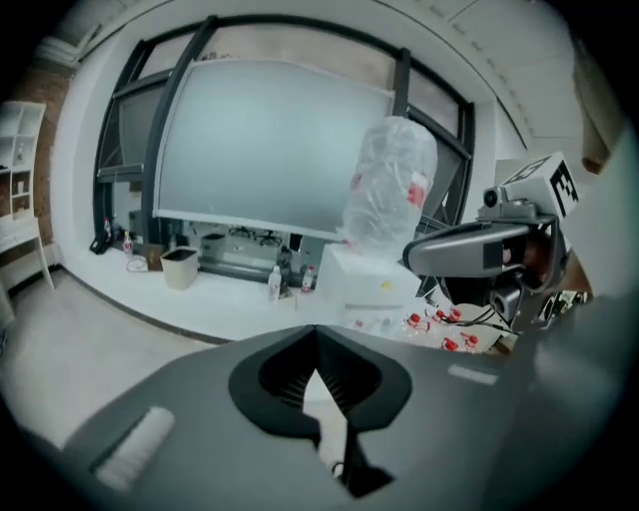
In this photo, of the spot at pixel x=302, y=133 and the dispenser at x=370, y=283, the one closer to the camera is the dispenser at x=370, y=283.
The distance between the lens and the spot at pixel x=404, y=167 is 36 cm.
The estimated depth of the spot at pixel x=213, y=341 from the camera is 82 cm.
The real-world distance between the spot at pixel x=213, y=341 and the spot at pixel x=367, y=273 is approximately 108 cm.
